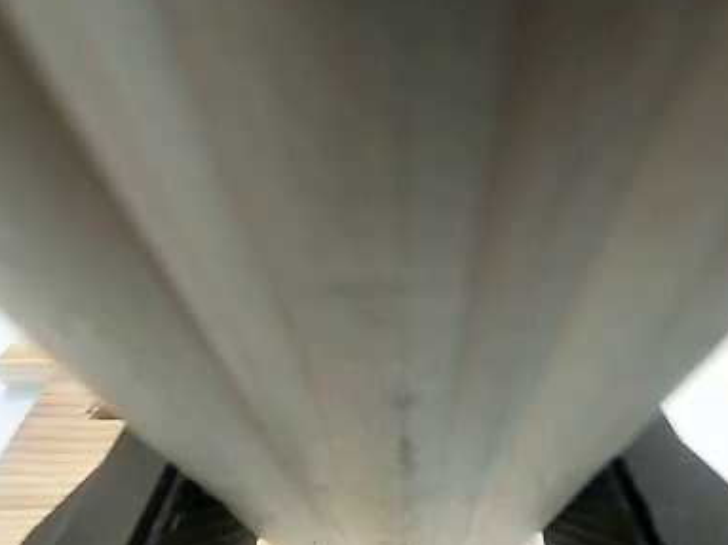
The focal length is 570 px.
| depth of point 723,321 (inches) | 2 |
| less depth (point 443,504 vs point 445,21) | point 445,21 |
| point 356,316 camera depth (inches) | 2 |
